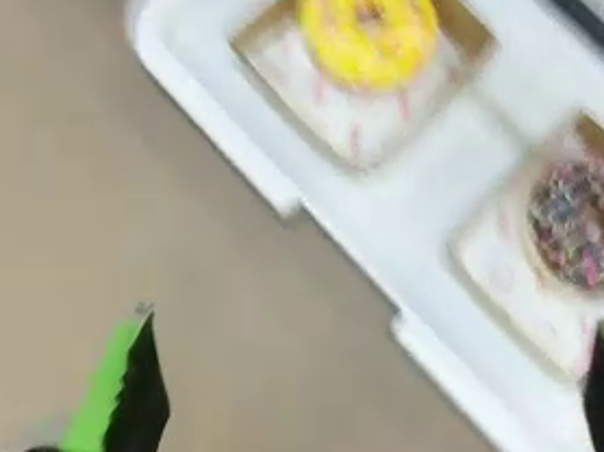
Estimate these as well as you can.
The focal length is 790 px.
> Report the depth value at the spot at pixel 131,368. Answer in centimeters. Leave out the unit.
13.3
> Please report the distance between the lens and the spot at pixel 246,429. Answer in centimeters. Leave out the unit.
49.7
> i need the depth for the spot at pixel 492,403
Answer in centimeters. Leave out the unit.
49.1
> Estimate depth: the spot at pixel 77,85. Answer in centimeters. Leave out the unit.
54.0
> What depth would a depth sensor at the camera report for the spot at pixel 116,259? Answer in centimeters. Leave out the unit.
51.7
